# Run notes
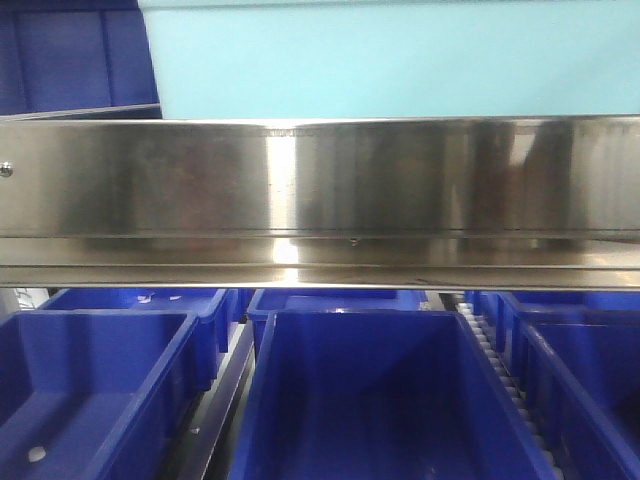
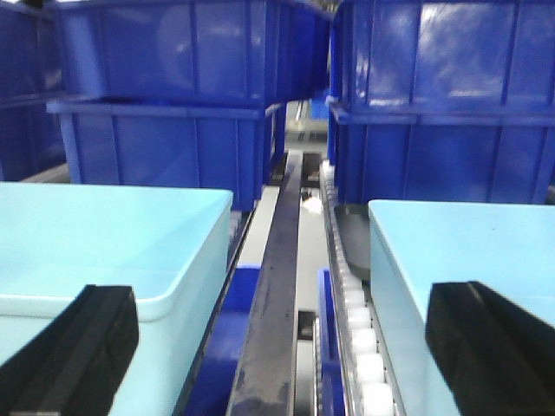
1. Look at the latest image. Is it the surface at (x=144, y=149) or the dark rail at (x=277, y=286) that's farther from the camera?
surface at (x=144, y=149)
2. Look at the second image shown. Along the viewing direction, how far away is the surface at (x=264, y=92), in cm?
66.2
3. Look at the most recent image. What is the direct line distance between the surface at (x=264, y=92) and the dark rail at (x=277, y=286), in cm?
32.9
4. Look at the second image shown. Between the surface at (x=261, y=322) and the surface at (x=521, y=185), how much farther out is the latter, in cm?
27.7
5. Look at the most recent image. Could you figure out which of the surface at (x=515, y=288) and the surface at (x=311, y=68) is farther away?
surface at (x=311, y=68)
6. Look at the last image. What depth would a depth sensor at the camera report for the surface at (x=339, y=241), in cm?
58.3
